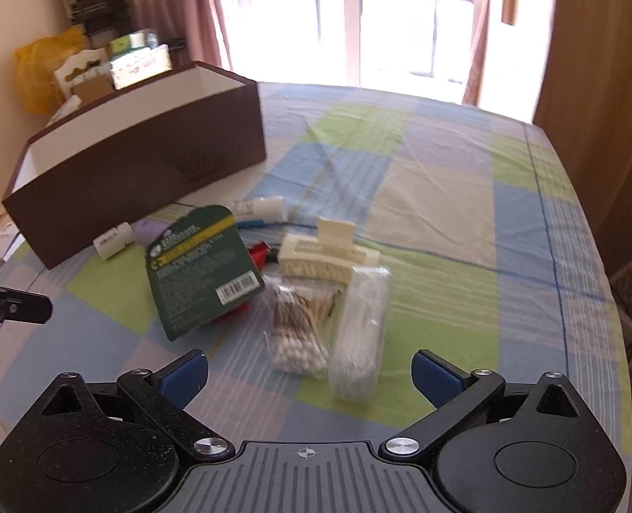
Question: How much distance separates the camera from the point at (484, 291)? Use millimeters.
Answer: 277 millimetres

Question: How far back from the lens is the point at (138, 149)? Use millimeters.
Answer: 319 millimetres

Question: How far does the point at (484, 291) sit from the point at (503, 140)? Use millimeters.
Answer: 359 millimetres

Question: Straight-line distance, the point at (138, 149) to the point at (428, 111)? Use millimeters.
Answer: 500 millimetres

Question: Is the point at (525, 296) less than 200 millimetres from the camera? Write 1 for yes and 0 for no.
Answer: 0

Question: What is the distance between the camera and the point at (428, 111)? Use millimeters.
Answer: 553 millimetres

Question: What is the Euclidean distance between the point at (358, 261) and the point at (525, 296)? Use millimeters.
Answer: 172 millimetres

